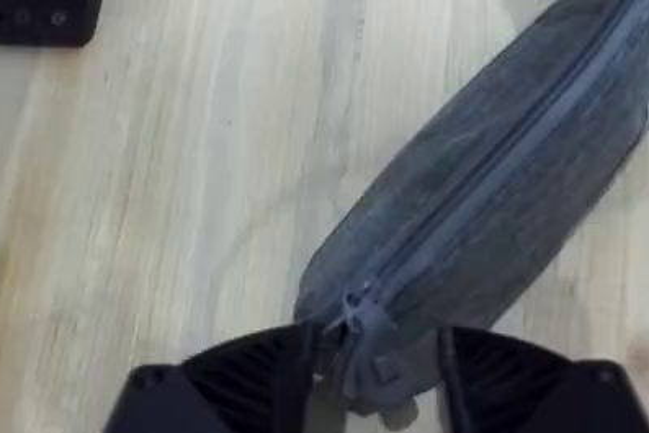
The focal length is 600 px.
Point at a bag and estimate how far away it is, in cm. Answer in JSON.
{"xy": [489, 187], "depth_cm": 19.7}
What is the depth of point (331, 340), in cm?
21.7
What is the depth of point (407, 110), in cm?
30.9
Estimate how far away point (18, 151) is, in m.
0.32
